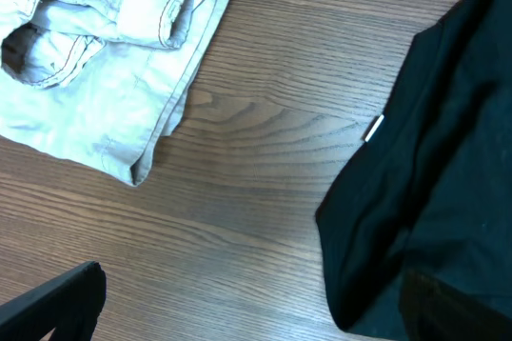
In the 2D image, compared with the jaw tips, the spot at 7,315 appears lower.
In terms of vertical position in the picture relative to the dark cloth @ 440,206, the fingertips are further down.
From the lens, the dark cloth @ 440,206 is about 27.0 cm away.
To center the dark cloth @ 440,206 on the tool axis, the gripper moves 16.4 cm to the right and 7.5 cm down.
